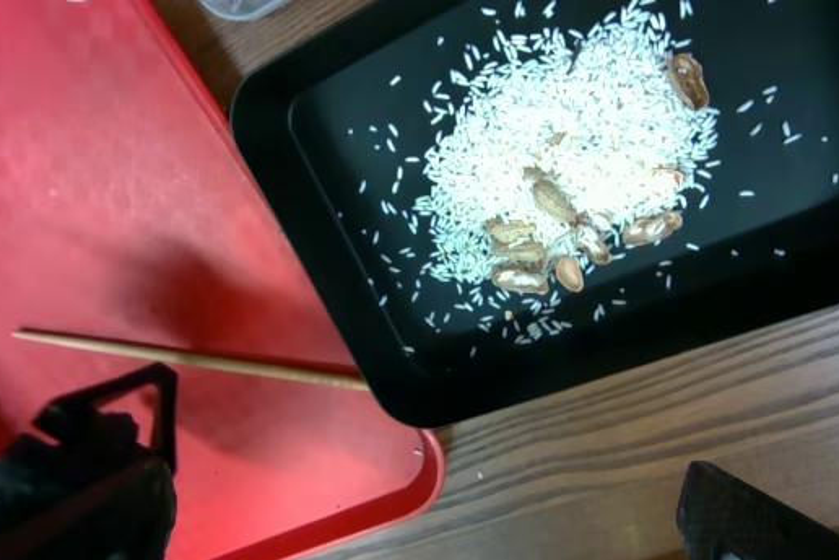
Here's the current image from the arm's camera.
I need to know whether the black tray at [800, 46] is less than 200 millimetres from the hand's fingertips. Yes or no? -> No.
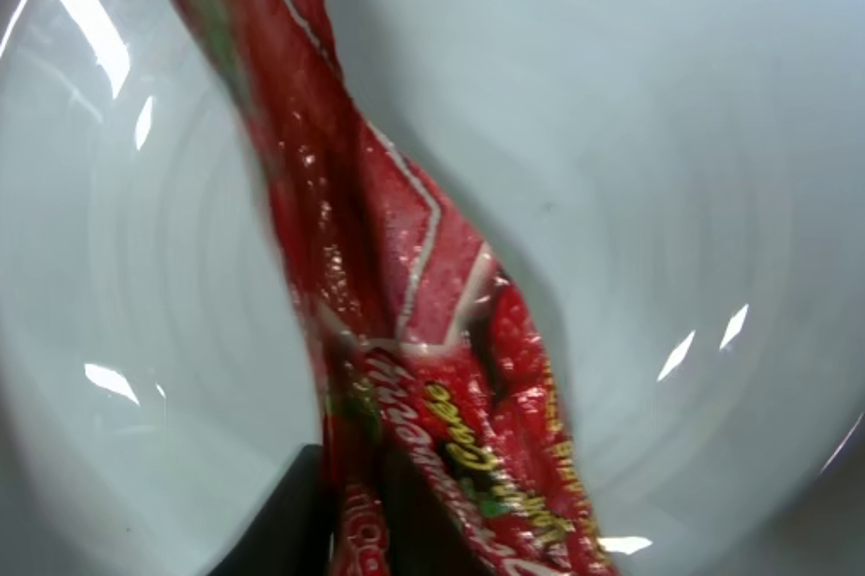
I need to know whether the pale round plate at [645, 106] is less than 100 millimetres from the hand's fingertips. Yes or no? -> Yes.
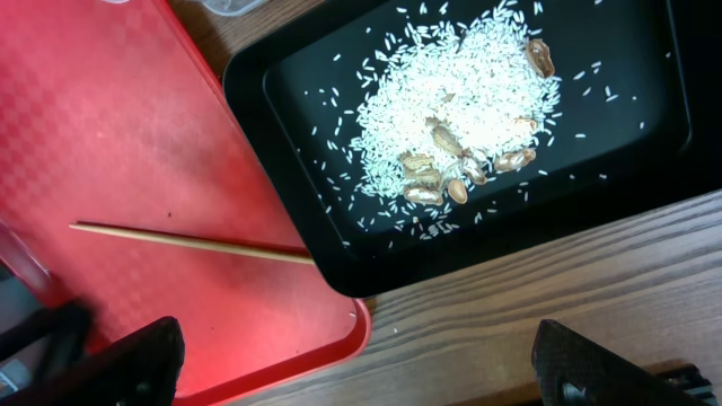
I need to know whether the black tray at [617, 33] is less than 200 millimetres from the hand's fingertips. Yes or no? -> No.
